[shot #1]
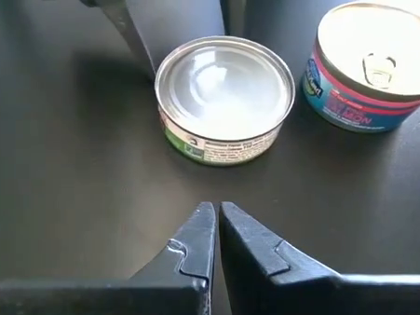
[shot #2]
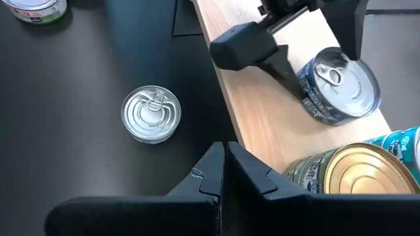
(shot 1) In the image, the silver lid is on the right.
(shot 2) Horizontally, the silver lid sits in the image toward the right.
